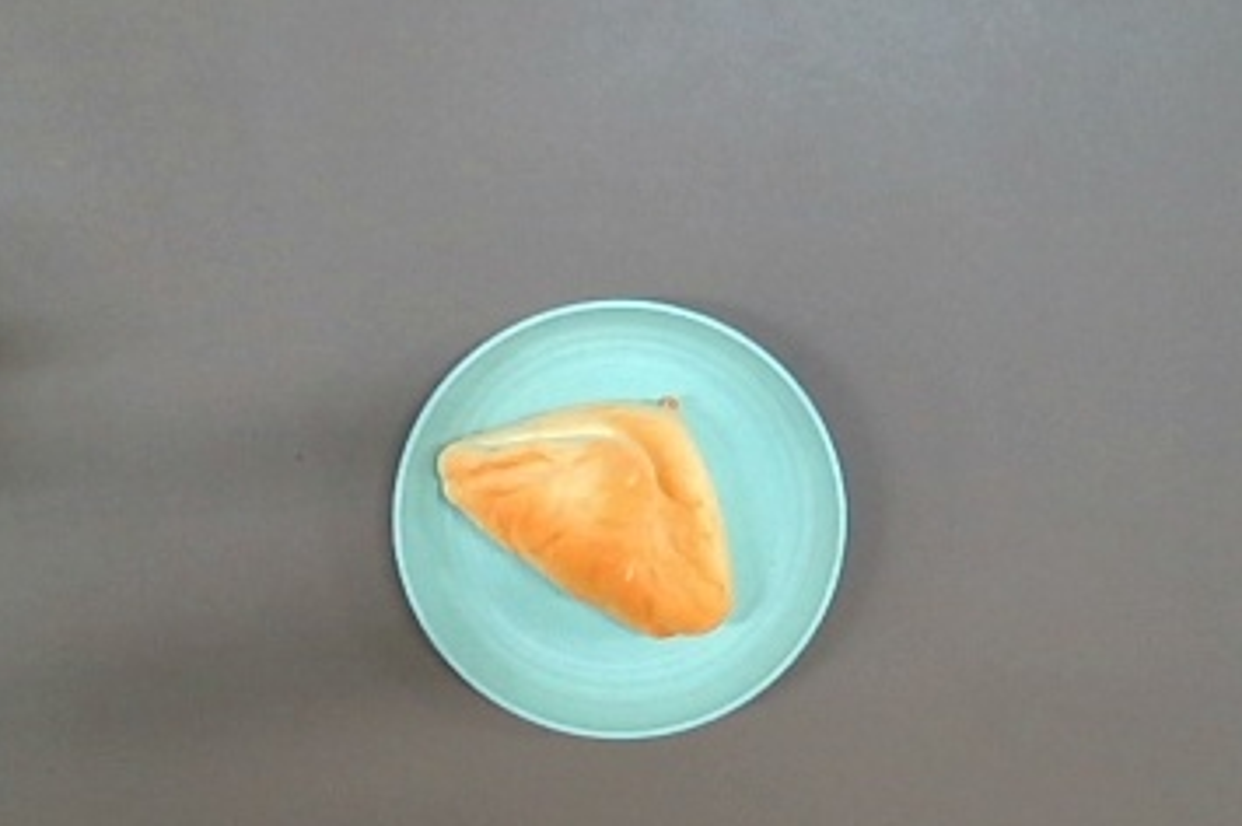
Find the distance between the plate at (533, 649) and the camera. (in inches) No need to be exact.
It's 24 inches away.
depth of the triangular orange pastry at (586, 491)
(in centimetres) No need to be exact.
Looks like 57 centimetres.
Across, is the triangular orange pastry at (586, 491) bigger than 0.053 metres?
yep
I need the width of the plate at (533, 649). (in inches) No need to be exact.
Just about 8 inches.
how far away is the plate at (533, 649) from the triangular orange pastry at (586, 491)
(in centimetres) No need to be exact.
About 9 centimetres, straight-line.
